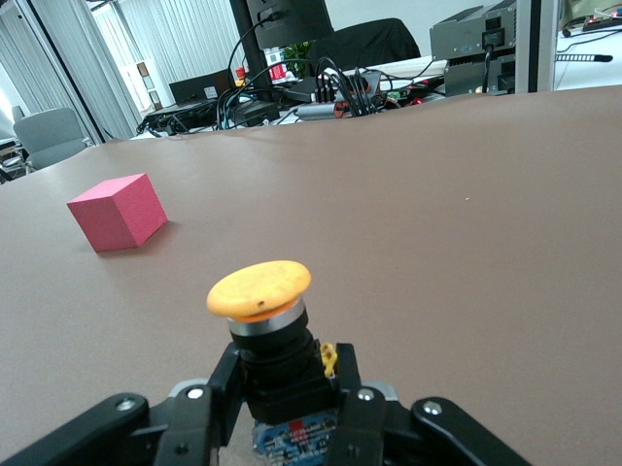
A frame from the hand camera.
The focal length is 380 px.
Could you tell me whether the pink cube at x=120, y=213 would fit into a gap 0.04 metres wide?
no
